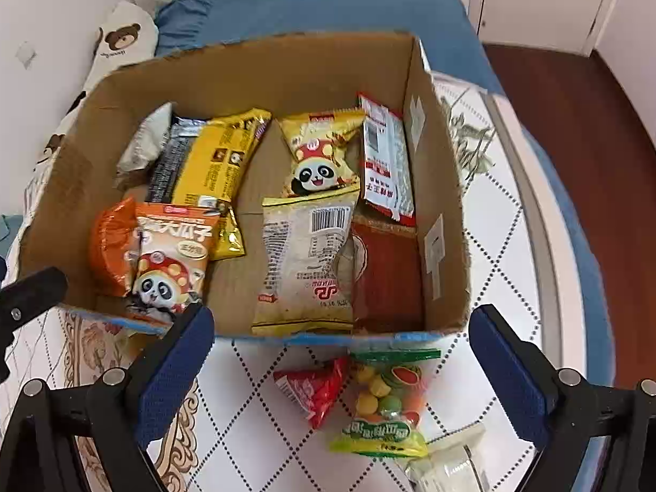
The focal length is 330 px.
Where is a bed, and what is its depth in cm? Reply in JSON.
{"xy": [496, 278], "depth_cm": 25.4}
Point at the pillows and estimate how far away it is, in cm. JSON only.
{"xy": [124, 41], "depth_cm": 100.2}
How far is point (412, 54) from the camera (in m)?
0.279
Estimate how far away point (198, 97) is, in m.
0.321
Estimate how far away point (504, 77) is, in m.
1.466
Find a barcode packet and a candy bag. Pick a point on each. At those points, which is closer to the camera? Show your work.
Barcode packet: at (308, 262), depth ≈ 23.7 cm
Candy bag: at (387, 402), depth ≈ 21.2 cm
Depths: 21.2 < 23.7
Answer: candy bag
